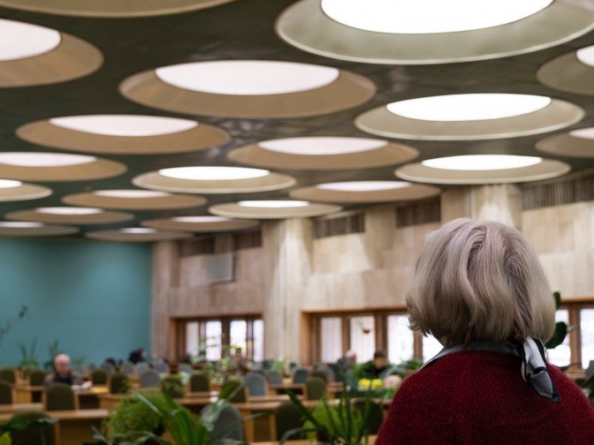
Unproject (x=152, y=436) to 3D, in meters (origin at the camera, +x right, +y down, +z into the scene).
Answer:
(-0.60, 0.90, 4.37)

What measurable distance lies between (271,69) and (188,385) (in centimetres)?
477

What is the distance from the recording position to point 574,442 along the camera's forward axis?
1.49 m

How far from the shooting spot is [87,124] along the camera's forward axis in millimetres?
12392

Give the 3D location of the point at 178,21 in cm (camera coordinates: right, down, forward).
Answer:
(-87, -147, 771)

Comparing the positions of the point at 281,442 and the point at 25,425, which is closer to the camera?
the point at 25,425

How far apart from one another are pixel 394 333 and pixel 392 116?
7.95 meters

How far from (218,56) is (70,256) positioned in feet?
54.4

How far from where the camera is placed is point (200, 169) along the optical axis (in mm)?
15845

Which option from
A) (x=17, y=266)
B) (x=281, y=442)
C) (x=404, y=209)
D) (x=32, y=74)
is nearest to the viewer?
(x=281, y=442)

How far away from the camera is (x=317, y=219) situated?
67.7 ft

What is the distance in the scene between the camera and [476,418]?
1400 mm

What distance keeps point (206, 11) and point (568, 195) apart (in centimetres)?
945

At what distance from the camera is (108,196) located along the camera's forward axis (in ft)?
57.7

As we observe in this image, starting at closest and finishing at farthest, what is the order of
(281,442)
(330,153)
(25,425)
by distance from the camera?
(25,425) < (281,442) < (330,153)

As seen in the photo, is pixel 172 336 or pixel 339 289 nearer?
pixel 339 289

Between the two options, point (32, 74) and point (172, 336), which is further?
point (172, 336)

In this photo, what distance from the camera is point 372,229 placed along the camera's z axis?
19.2 meters

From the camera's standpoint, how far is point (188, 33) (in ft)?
26.3

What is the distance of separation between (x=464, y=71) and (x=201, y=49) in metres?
2.38

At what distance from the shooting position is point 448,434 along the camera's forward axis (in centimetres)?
138

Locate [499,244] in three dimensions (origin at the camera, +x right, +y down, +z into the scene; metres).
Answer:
(0.29, 0.03, 1.53)

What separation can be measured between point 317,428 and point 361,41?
4710mm
